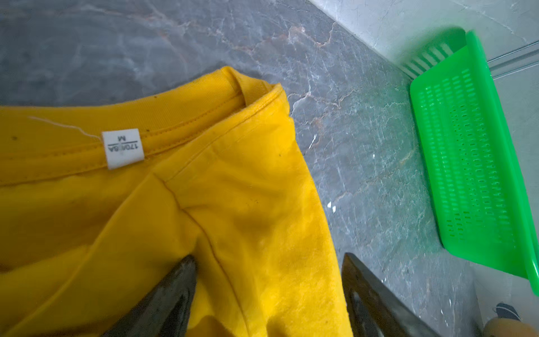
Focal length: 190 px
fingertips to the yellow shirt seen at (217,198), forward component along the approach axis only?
0.023m
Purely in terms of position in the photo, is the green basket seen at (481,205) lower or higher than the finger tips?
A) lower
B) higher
B
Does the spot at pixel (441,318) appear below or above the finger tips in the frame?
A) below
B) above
A
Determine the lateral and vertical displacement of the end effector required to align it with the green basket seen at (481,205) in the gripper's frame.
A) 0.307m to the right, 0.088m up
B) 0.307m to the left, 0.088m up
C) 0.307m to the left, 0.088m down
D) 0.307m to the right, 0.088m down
D
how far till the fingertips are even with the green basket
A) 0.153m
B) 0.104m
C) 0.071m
A
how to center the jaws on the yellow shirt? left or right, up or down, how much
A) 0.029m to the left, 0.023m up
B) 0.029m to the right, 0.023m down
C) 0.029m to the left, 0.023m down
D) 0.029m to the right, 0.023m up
A
